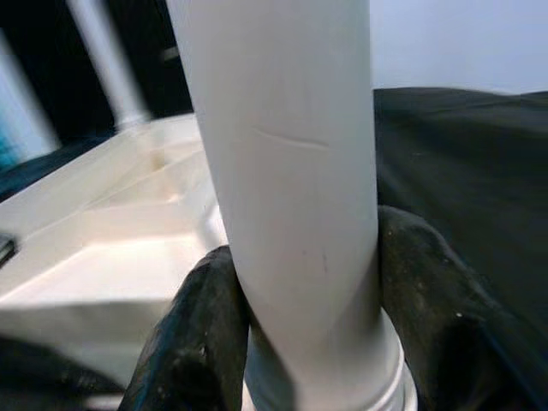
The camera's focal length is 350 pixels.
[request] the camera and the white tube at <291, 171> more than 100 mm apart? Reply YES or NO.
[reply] NO.
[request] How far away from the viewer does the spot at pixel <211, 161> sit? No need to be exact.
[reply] About 70 mm.
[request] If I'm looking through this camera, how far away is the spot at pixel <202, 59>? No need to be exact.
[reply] About 61 mm.
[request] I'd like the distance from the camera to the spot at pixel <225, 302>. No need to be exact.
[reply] About 71 mm.
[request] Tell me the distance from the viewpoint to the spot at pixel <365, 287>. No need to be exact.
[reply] About 76 mm.
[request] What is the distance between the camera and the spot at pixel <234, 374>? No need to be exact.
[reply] About 71 mm.
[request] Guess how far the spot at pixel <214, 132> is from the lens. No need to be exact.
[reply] About 65 mm.
